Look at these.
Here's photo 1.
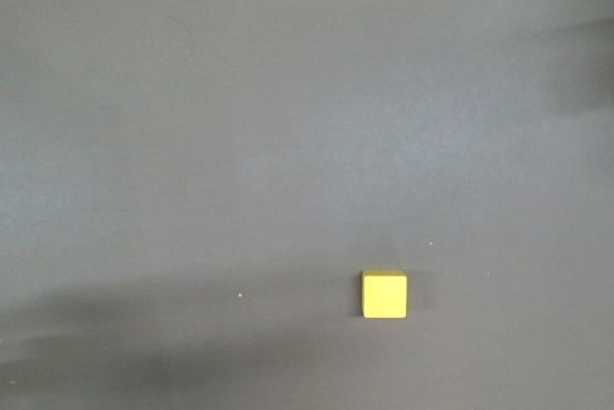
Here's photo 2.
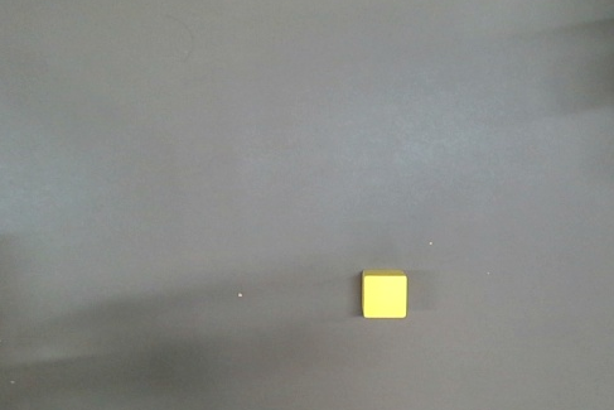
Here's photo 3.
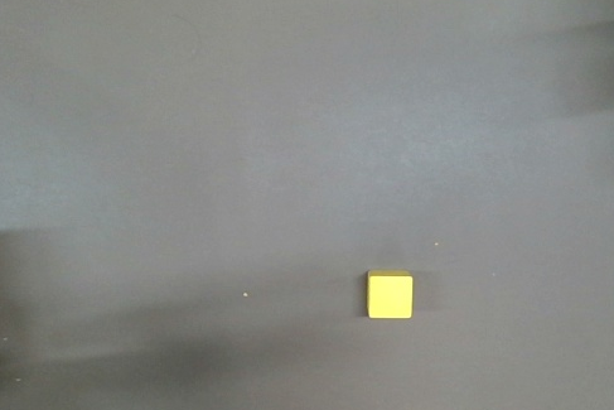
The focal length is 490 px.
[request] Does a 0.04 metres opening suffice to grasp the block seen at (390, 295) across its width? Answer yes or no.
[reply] no
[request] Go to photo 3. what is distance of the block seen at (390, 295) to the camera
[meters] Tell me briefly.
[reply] 0.572 metres, roughly.
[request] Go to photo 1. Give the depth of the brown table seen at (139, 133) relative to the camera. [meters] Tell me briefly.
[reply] About 0.584 metres from the camera.
